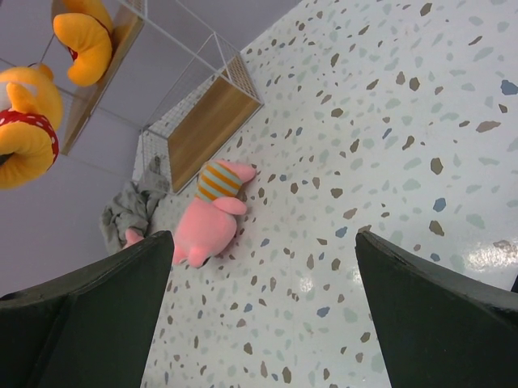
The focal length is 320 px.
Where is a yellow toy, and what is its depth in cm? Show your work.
Pixel: (31, 105)
Endpoints: (31, 67), (31, 179)
Apparent size = 179 − 67 = 112 px
Physical size ≈ 15.2 cm
Distance from the camera = focal length × physical size ÷ apparent size = 320 × 15.2 ÷ 112 = 43.4 cm
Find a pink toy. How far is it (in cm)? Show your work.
Pixel: (207, 226)
Endpoints: (192, 265), (235, 163)
Apparent size = √((235 − 192)² + (265 − 163)²) = 111 px
Physical size ≈ 18.0 cm
Distance from the camera = focal length × physical size ÷ apparent size = 320 × 18.0 ÷ 111 = 51.9 cm
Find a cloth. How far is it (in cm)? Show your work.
Pixel: (130, 209)
Endpoints: (105, 244), (163, 176)
Apparent size = √((163 − 105)² + (244 − 176)²) = 89 px
Physical size ≈ 21.0 cm
Distance from the camera = focal length × physical size ÷ apparent size = 320 × 21.0 ÷ 89 = 75.5 cm
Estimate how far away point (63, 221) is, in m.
0.808
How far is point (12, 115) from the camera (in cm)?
39.2
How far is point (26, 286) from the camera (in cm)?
71.4
